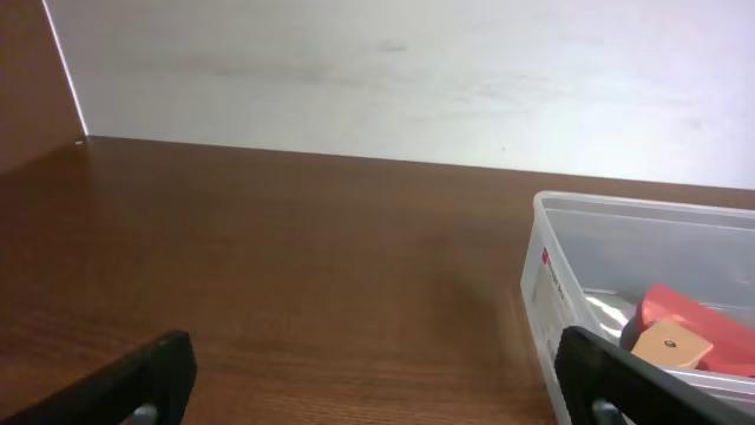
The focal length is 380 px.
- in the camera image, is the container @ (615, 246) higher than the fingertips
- Yes
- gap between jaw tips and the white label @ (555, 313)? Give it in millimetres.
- 219 millimetres
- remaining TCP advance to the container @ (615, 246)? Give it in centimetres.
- 22.6 centimetres
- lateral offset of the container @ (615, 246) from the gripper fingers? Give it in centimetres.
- Right 21.4 centimetres
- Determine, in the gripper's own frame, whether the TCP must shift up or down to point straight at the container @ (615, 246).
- Down
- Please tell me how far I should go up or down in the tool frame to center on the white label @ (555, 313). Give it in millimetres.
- Down 110 millimetres
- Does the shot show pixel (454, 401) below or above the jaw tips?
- Below
